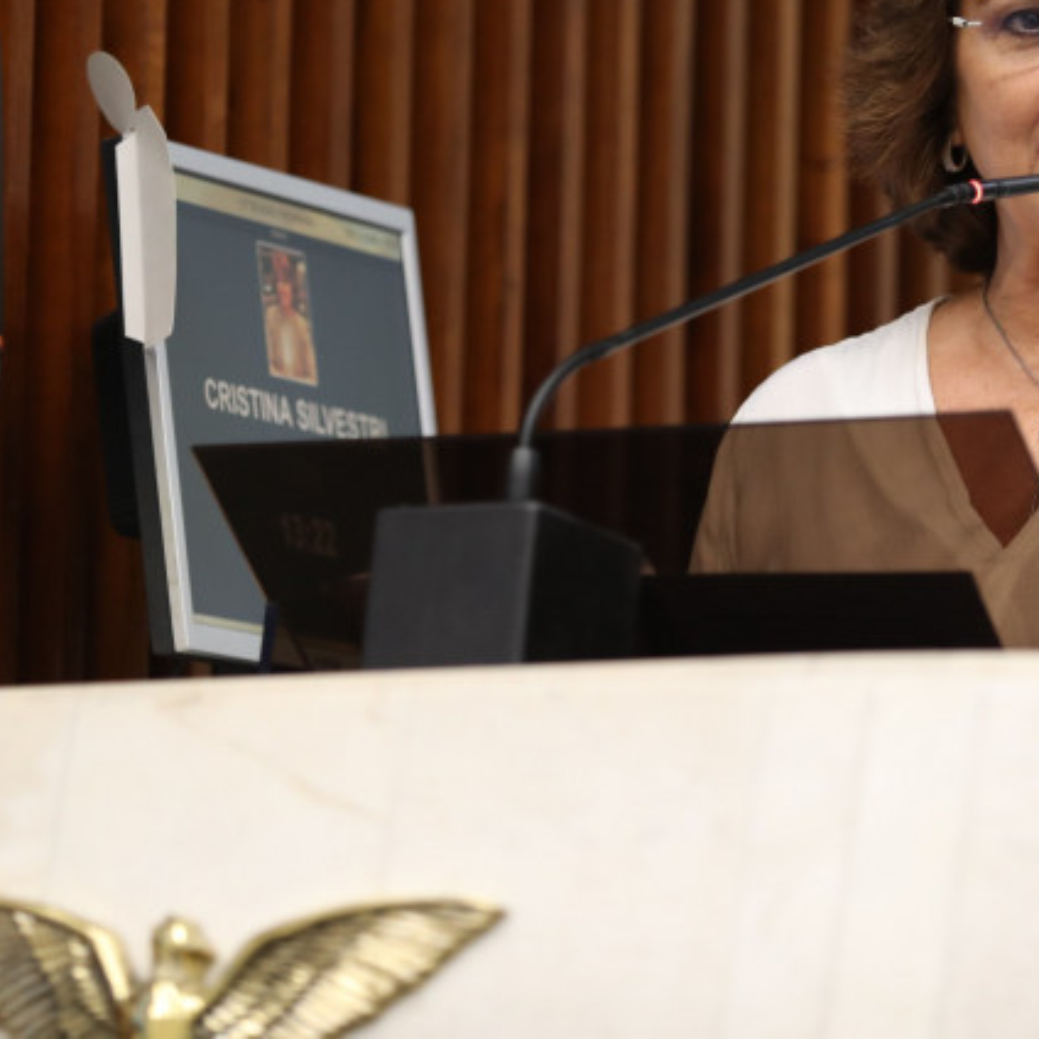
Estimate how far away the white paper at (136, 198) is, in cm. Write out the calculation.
Opposite edges: (111, 54), (156, 346)
Real size: about 29.7 cm
Apparent size = sqrt((156 - 111)^2 + (346 - 54)^2) = 295 px
Focal length: about 5770 px
Depth = focal length * real size / apparent size = 5770 * 29.7 / 295 = 580.9 cm
